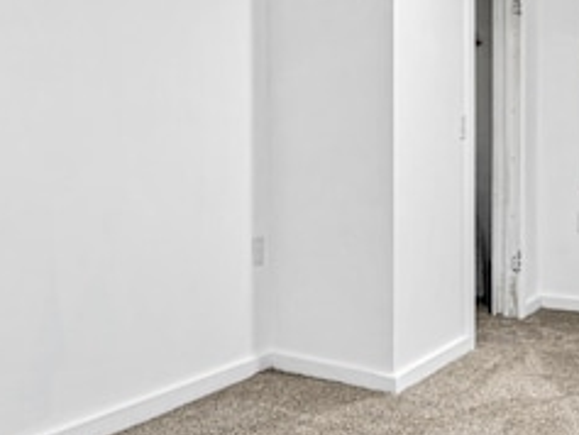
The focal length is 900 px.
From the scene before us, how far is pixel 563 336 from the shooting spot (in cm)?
485

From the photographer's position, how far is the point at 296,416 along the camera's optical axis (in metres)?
3.45

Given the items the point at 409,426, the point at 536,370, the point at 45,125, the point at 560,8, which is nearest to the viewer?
the point at 45,125

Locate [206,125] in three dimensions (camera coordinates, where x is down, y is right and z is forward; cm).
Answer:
(-37, -34, 362)

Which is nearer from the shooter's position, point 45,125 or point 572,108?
point 45,125

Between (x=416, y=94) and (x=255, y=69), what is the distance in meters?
0.69

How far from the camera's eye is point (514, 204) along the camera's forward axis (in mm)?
5210

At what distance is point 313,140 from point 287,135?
14 centimetres

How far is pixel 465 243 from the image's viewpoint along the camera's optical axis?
437cm

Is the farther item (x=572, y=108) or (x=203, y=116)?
(x=572, y=108)

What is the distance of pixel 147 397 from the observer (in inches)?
133

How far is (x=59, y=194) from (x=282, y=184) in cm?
127

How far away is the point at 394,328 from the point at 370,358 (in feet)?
0.55

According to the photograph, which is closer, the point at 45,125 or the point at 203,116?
the point at 45,125

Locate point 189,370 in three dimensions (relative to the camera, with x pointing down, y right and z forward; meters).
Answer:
(0.60, -0.40, 3.61)

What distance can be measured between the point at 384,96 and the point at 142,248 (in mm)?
1160

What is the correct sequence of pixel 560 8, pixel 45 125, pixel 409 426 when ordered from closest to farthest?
pixel 45 125, pixel 409 426, pixel 560 8

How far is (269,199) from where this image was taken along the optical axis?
400 centimetres

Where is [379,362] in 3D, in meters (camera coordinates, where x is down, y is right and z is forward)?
(0.58, 0.36, 3.80)

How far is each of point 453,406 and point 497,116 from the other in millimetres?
2088

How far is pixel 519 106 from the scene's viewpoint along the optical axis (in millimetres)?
5176

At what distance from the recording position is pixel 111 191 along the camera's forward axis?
3.17 m

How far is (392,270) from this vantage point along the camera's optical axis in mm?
3738
